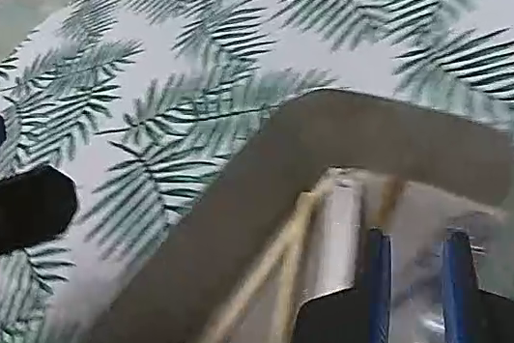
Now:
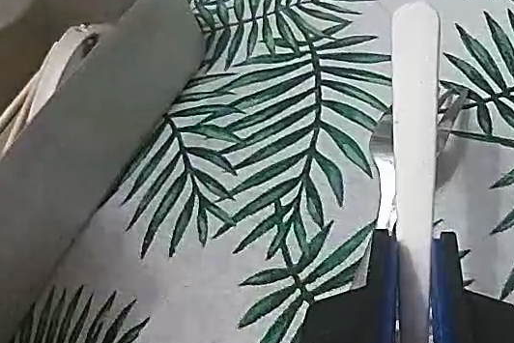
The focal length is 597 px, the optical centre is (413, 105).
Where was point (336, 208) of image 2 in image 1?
out of view
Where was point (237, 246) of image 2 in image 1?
out of view
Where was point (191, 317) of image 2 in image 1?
out of view
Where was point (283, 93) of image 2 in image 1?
out of view
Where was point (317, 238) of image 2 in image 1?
out of view
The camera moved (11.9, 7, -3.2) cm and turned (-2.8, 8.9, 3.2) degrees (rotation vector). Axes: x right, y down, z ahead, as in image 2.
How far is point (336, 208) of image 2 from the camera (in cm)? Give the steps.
Same point in image 1: out of view, so can't triangulate
Depth by eye ~ 21.1 cm
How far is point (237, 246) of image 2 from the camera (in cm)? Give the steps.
Same point in image 1: out of view, so can't triangulate
Depth by eye ~ 20.6 cm
